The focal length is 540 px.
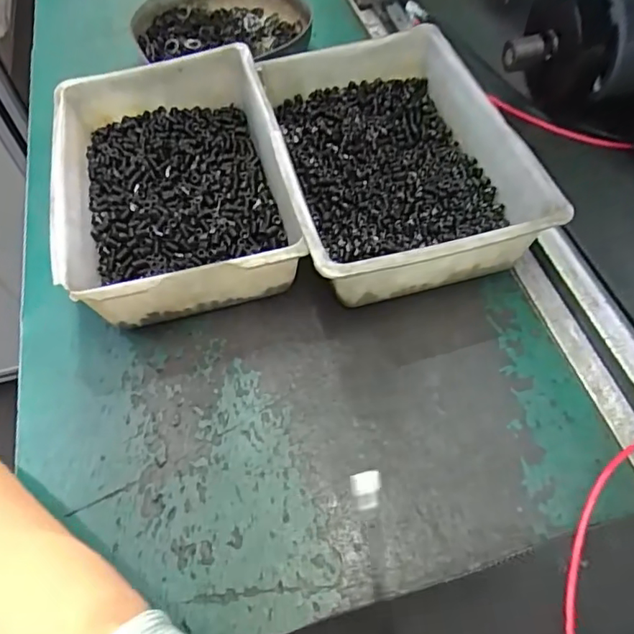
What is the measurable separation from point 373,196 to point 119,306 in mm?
166

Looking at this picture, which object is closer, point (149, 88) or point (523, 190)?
point (523, 190)

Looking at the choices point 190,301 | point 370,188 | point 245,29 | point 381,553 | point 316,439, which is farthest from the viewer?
point 245,29

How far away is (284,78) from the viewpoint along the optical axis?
0.376 meters

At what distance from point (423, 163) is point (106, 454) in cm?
26.2

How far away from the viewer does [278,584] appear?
0.247m

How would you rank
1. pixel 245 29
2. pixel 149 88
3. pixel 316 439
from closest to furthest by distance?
pixel 316 439 < pixel 149 88 < pixel 245 29

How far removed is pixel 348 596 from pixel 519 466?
102 millimetres

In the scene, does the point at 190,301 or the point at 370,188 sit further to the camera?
the point at 370,188

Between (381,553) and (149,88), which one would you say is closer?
(381,553)

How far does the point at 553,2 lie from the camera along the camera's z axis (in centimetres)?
36.3

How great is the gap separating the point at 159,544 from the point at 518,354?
210 millimetres

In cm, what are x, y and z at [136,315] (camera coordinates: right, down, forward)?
(-10.3, -0.1, 31.0)

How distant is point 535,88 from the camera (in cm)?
39.2

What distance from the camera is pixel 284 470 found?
0.275 m

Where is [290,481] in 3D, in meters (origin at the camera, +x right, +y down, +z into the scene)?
(-0.014, 0.083, 0.272)

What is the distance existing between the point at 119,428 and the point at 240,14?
1.286 feet

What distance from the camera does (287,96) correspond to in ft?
1.279

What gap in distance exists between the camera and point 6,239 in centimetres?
74.2

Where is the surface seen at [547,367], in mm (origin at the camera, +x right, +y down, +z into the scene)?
(125, 27, 294)

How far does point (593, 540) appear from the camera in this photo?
0.795 ft

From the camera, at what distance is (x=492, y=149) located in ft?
1.105

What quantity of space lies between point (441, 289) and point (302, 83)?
180 millimetres
